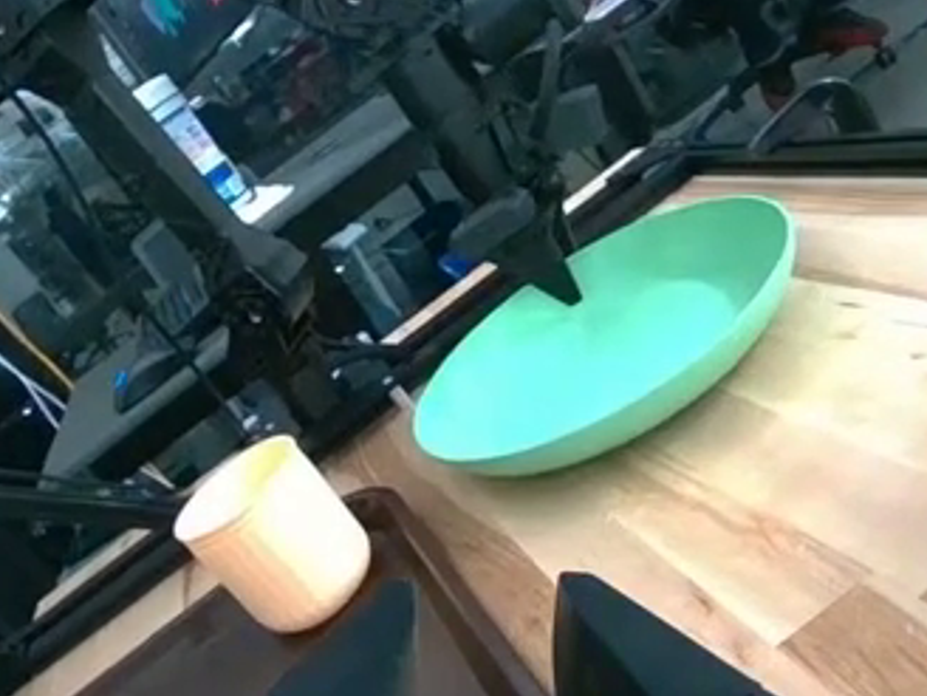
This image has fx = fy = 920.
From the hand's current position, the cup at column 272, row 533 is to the left.
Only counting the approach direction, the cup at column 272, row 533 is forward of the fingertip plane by 36.0 centimetres.
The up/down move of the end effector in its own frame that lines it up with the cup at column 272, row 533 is 16.3 centimetres down.
